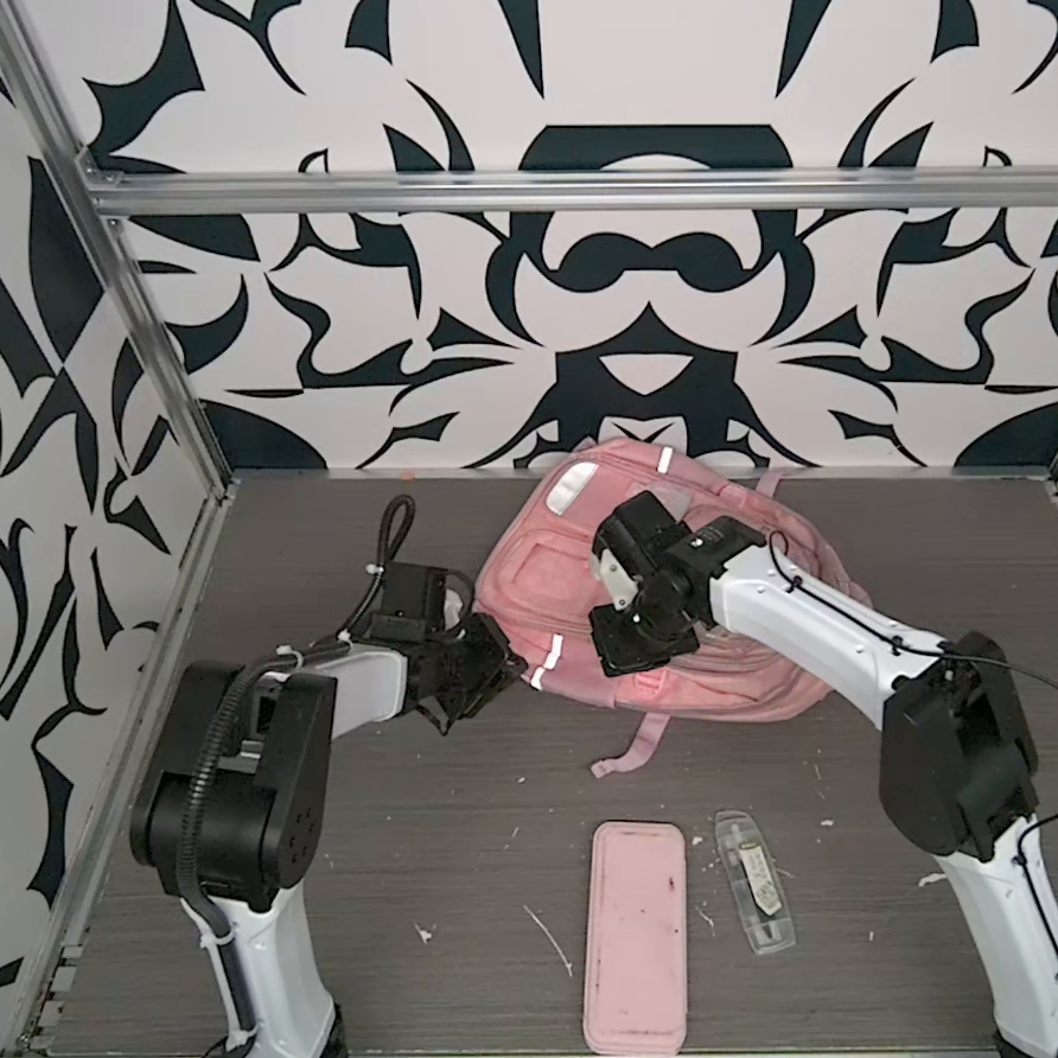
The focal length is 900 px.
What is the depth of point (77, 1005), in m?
0.827
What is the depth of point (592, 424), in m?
1.225
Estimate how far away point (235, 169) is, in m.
0.955
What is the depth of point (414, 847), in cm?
91.1
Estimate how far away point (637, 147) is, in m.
0.956
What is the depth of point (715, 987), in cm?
81.8
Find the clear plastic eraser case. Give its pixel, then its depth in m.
(746, 855), 0.884 m
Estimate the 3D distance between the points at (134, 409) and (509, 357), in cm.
46.1
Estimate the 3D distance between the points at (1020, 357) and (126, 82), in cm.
106.2
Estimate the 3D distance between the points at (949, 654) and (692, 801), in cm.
41.9
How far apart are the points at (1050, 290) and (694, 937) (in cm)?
85.2
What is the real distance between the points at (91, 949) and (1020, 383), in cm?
123.9
